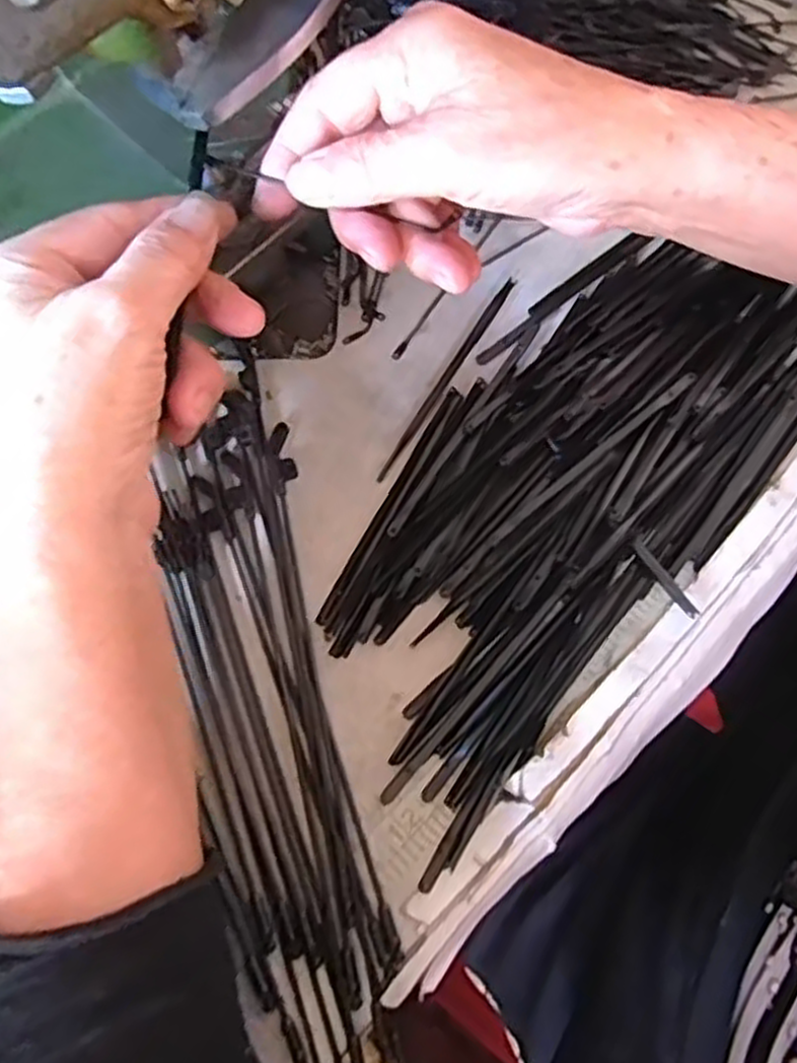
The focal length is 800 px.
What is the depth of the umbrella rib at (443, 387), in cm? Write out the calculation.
Opposite edges: (510, 279), (377, 481)
Physical size: about 9.4 cm
Size in pixels = sqrt((510 - 377)^2 + (481 - 279)^2) = 242 px
Distance = focal length * physical size / size in pixels = 800 * 9.4 / 242 = 31.1 cm
